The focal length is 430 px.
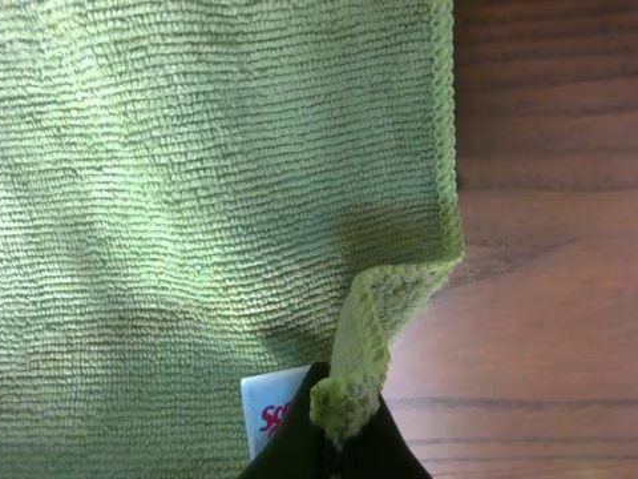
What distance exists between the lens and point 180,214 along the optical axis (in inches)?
4.32

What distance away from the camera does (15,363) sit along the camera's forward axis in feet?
0.432

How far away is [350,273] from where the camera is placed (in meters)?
0.113

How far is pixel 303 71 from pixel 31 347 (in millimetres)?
112

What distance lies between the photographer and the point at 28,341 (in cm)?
12.9

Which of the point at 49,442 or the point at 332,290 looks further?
the point at 49,442

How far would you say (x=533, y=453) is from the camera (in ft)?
0.500

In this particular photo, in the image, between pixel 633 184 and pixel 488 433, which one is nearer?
pixel 633 184

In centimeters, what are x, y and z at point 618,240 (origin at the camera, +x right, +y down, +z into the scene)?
(8.0, 0.0, 11.1)

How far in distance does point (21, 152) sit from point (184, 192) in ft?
0.133

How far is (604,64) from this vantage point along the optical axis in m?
0.092

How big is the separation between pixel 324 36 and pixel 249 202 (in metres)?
0.042

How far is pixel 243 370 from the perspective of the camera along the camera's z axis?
125 mm

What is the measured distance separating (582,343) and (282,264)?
3.74 inches

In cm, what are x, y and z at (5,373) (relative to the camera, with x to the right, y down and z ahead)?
(-9.4, 4.0, 13.3)

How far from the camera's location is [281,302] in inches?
4.57

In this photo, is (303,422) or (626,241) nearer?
(303,422)
